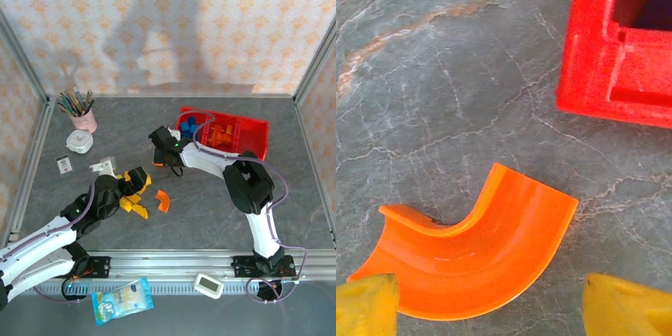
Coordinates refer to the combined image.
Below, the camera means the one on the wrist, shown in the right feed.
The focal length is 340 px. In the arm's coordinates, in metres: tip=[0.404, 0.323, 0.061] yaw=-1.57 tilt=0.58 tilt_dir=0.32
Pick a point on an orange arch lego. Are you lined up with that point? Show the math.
Orange arch lego: pixel (470, 257)
Spot straight below the gripper: (506, 270)
Gap right in the picture ~ -0.013 m
Gap up in the picture ~ 0.004 m
Picture right, in the arm's axes = (cos(yaw), sin(yaw)) = (cos(-1.57), sin(-1.57)) = (0.001, -1.000)
Picture up, in the arm's axes = (-sin(yaw), cos(yaw)) = (1.000, 0.001)
Move = gap right * picture right + gap up * picture up = -0.013 * (0.001, -1.000) + 0.004 * (1.000, 0.001) = (0.004, 0.013) m
Goal = tip + move = (0.404, 0.323) + (0.004, 0.013) = (0.408, 0.336) m
Length of the move = sqrt(0.004**2 + 0.013**2) = 0.014 m
Lined up (within 0.02 m)? 0.014 < 0.02, so yes
